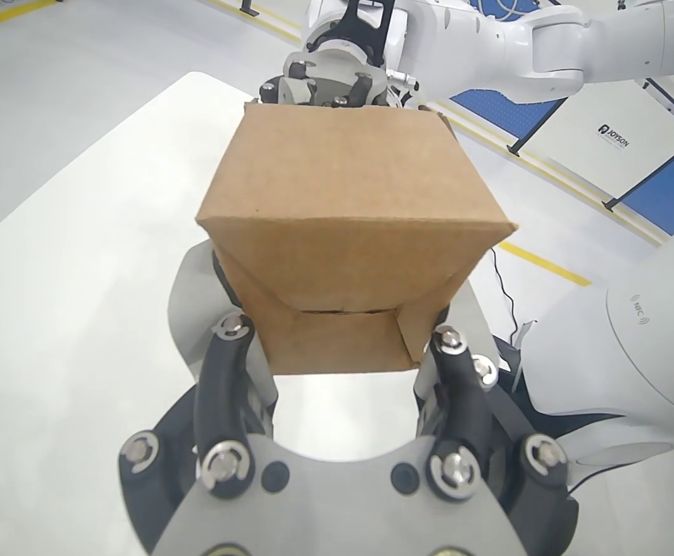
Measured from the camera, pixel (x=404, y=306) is 9.8 cm away.
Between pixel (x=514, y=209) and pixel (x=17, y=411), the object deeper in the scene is pixel (x=514, y=209).
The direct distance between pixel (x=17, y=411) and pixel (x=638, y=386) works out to 63.5 cm.
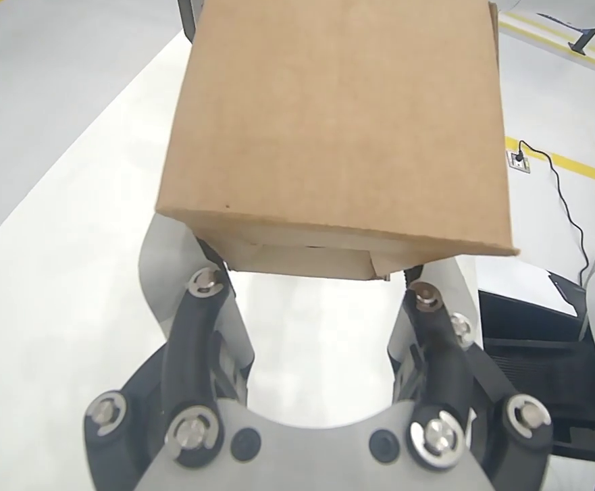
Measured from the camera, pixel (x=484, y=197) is 7.4 cm away.
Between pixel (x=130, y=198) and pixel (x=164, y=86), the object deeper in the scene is pixel (x=164, y=86).
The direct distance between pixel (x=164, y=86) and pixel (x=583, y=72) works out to 319.0 cm.
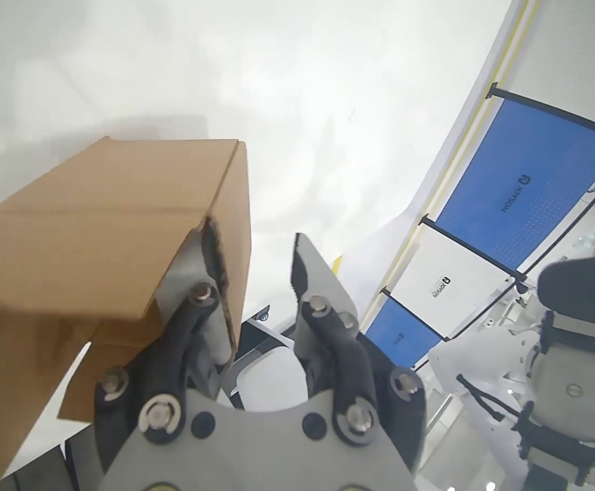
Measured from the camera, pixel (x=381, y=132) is 34.9 cm away.
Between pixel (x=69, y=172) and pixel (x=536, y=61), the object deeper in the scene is pixel (x=536, y=61).
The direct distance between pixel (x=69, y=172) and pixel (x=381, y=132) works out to 34.4 cm.
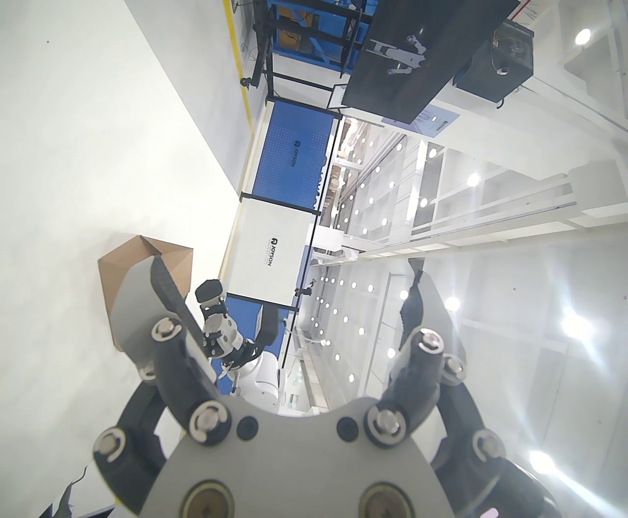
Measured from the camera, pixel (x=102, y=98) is 20.7 cm away.
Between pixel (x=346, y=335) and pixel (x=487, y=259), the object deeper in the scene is pixel (x=346, y=335).
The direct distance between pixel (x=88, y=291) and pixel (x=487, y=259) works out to 563.3 cm.
